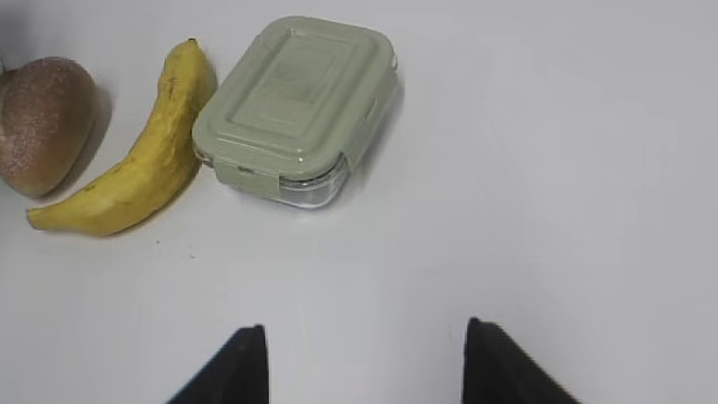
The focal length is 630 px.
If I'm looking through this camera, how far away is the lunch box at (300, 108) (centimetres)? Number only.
40.5
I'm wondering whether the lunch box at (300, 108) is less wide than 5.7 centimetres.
No.
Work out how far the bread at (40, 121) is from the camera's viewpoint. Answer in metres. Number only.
0.422
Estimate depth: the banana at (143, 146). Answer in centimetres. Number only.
42.3
